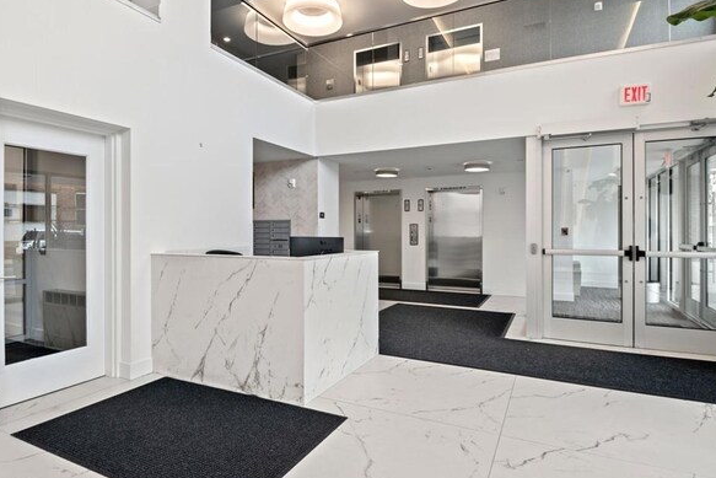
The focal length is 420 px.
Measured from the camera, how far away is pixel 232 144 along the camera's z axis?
16.0 feet

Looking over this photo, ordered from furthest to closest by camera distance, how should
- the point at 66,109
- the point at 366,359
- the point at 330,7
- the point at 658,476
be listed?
1. the point at 330,7
2. the point at 366,359
3. the point at 66,109
4. the point at 658,476

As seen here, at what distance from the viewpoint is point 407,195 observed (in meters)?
9.20

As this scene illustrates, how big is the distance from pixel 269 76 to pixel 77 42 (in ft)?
8.58

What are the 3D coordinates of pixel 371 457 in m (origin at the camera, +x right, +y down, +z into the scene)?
(0.07, 1.23, 2.33)

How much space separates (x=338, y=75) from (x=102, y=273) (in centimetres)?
447

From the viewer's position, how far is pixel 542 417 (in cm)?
288

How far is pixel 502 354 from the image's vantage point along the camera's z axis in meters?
4.40

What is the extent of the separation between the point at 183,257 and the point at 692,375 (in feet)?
15.1

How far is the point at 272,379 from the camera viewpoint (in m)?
3.19

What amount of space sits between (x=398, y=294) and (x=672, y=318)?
4682mm

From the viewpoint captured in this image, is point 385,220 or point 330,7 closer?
point 330,7

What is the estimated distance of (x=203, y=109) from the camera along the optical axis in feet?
14.6

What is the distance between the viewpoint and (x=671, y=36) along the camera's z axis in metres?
4.67

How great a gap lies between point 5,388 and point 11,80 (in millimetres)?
2182

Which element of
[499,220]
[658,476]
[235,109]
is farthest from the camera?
[499,220]

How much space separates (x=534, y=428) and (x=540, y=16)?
15.9 feet

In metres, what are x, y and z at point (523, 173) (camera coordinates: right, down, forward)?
(3.18, -1.24, 8.19)

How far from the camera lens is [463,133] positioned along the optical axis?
556 centimetres

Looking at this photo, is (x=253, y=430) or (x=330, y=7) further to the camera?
(x=330, y=7)

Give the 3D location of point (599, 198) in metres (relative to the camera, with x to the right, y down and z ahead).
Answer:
(2.80, -0.47, 4.96)

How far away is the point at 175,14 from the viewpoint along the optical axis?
4138mm
